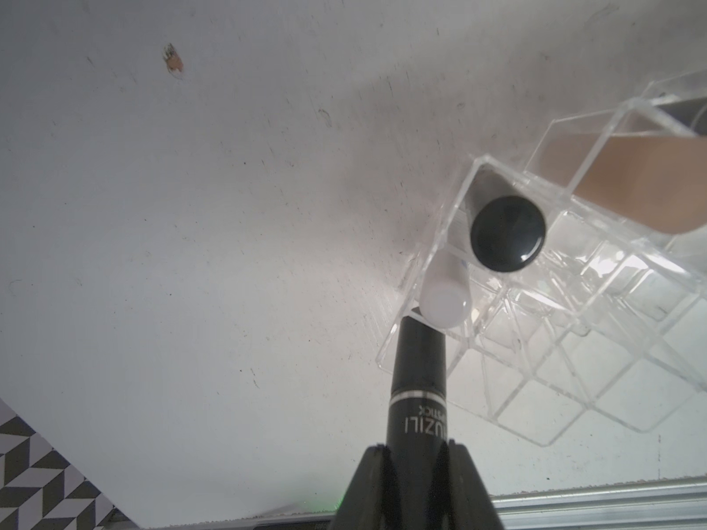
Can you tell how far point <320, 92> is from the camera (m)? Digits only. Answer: 0.156
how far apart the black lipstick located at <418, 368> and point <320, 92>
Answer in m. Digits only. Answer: 0.132
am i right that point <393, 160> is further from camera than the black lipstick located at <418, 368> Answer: yes
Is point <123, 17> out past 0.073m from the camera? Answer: yes
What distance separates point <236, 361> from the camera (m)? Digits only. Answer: 0.244
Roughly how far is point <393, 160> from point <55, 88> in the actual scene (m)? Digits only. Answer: 0.191
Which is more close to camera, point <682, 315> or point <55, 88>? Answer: point <682, 315>
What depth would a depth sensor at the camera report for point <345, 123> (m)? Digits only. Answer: 0.157
